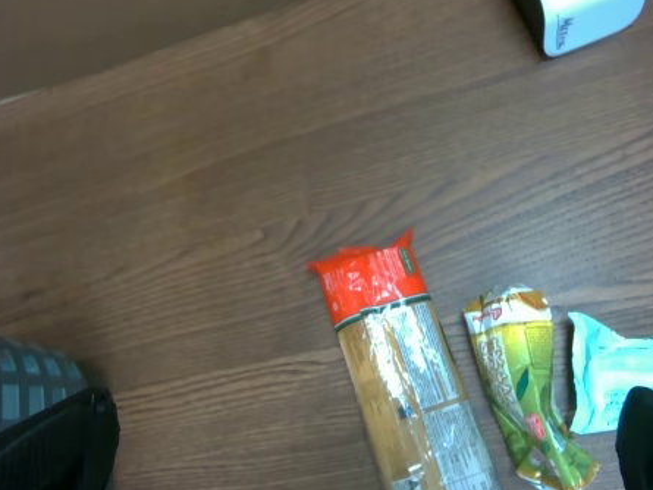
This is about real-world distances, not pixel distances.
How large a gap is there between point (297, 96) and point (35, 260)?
0.332 metres

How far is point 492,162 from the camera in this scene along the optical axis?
1.363 feet

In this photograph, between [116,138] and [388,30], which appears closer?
[388,30]

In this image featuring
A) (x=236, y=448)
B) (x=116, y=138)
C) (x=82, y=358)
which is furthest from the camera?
(x=116, y=138)

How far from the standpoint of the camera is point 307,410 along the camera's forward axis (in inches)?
15.83

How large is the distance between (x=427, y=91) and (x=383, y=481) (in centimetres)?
34.5

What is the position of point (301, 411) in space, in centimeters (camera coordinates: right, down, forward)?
(-2.0, 14.0, 40.3)

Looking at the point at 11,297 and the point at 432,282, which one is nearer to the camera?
the point at 432,282

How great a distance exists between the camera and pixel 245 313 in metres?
0.444

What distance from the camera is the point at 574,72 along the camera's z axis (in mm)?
417

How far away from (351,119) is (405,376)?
0.255m

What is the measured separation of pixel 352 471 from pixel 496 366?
0.480 ft

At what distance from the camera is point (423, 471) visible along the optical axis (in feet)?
1.072

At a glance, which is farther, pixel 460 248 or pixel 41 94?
pixel 41 94

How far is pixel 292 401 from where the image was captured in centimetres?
40.8

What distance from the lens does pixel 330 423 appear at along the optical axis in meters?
0.393

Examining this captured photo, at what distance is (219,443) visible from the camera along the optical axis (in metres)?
0.417

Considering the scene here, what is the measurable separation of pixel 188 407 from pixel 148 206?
0.210m

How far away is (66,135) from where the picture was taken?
0.576 m

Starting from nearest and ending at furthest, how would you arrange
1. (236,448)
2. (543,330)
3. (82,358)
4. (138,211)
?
(543,330), (236,448), (82,358), (138,211)

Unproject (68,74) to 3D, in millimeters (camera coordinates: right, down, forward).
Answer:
(-339, -225, 650)

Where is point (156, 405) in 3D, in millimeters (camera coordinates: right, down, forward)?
(-154, 147, 445)

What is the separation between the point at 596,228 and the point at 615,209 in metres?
0.023
